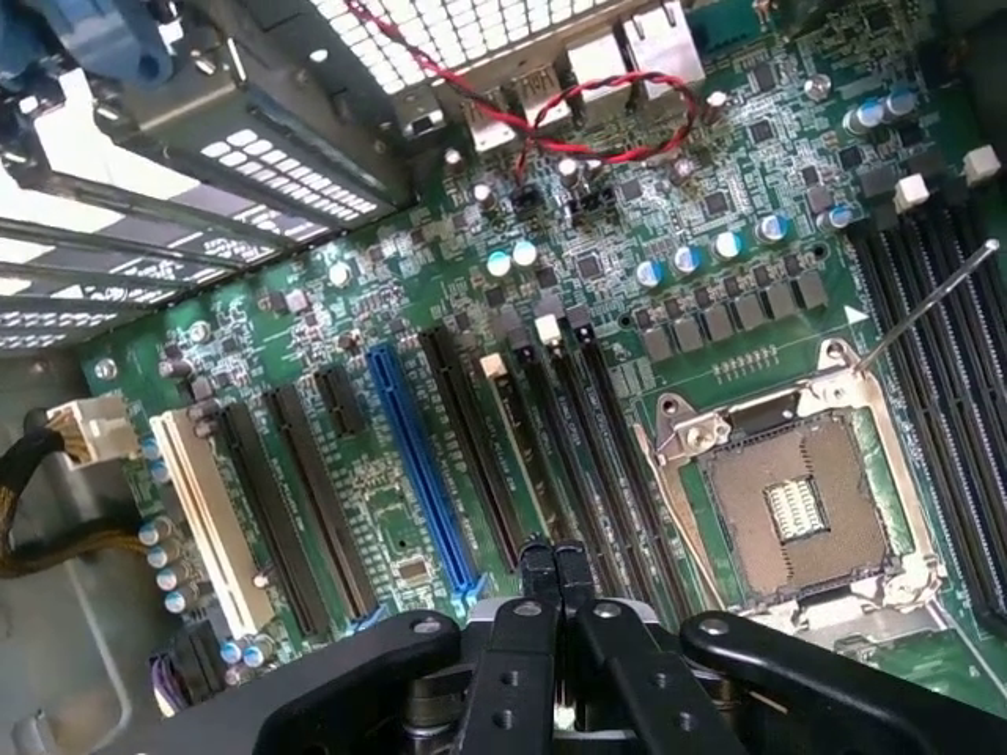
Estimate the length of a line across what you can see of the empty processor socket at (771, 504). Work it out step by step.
Physical size ~ 7.6 cm
Endpoints: (687, 532), (907, 461)
Size in the image = sqrt((907 - 687)**2 + (532 - 461)**2) = 231 px
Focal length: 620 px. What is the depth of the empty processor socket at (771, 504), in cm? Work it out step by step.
Depth = focal length * physical size / size in the image = 620 * 7.6 / 231 = 20.4 cm
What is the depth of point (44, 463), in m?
0.217
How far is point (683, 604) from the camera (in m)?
0.213
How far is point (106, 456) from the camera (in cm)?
21.9
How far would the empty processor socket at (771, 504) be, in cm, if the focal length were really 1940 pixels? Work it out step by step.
Depth = focal length * physical size / size in the image = 1940 * 7.6 / 231 = 63.8 cm
